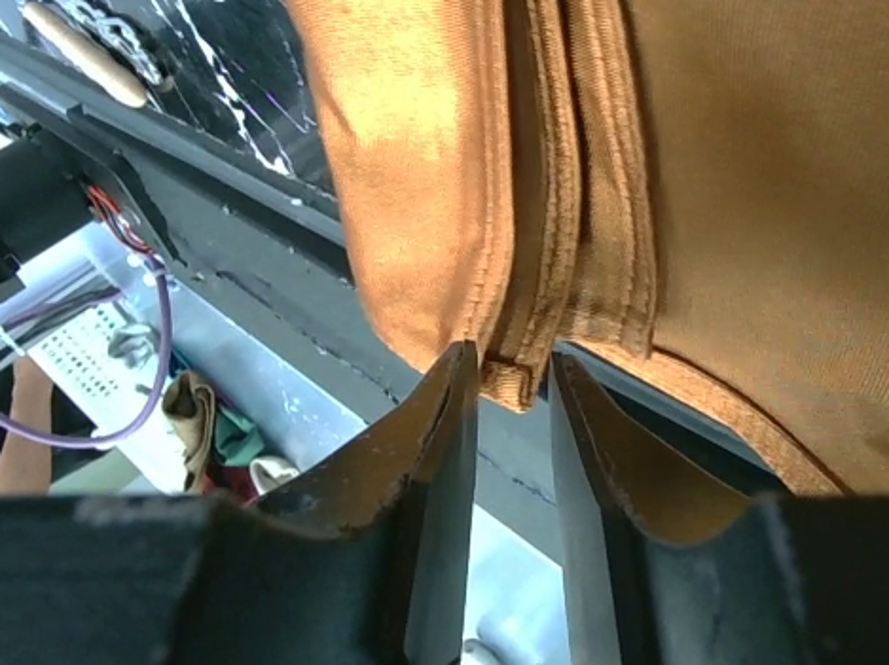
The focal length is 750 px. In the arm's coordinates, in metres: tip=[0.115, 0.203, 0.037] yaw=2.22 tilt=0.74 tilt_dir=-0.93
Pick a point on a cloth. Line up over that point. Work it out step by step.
Cloth: at (725, 97)
Spot straight below the gripper: (548, 325)
Offset right in the image ≈ 0.019 m
Offset up in the image ≈ 0.058 m
Image right, in the arm's axes = (cos(yaw), sin(yaw)) = (cos(2.22), sin(2.22)) = (-0.605, 0.797)
Image up, in the arm's axes = (-sin(yaw), cos(yaw)) = (-0.797, -0.605)
Move = offset right × image right + offset up × image up = 0.019 × (-0.605, 0.797) + 0.058 × (-0.797, -0.605) = (-0.058, -0.020) m
Target = tip + move = (0.115, 0.203) + (-0.058, -0.020) = (0.057, 0.183) m
Distance to move = √((-0.058)² + (-0.020)²) = 0.061 m
Lined up already (within 0.02 m)? 0.061 ≥ 0.02, so no
